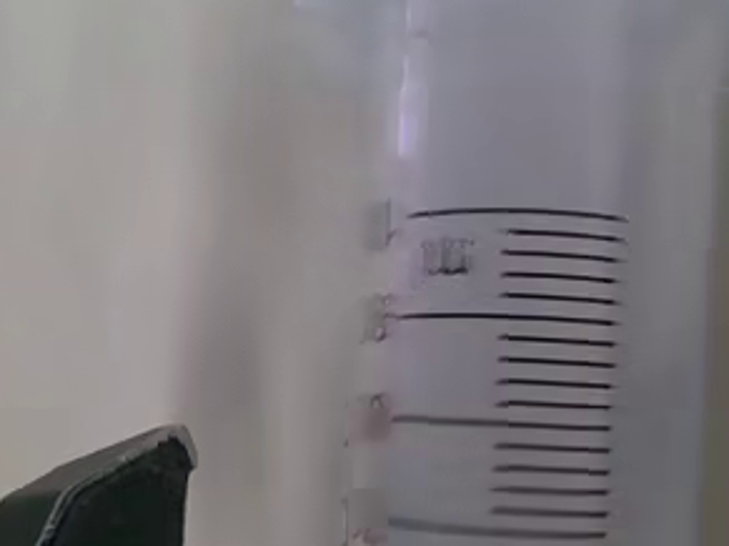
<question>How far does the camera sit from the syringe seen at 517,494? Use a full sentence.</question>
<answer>The syringe seen at 517,494 is at a depth of 8.5 centimeters.</answer>
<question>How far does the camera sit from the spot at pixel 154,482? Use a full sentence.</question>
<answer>The spot at pixel 154,482 is at a depth of 9.6 centimeters.</answer>
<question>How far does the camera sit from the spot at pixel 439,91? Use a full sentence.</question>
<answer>The spot at pixel 439,91 is at a depth of 9.5 centimeters.</answer>
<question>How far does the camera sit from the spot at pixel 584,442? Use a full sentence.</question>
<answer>The spot at pixel 584,442 is at a depth of 8.5 centimeters.</answer>
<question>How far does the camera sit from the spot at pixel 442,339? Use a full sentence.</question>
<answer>The spot at pixel 442,339 is at a depth of 8.9 centimeters.</answer>
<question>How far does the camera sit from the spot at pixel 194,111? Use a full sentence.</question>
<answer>The spot at pixel 194,111 is at a depth of 14.0 centimeters.</answer>
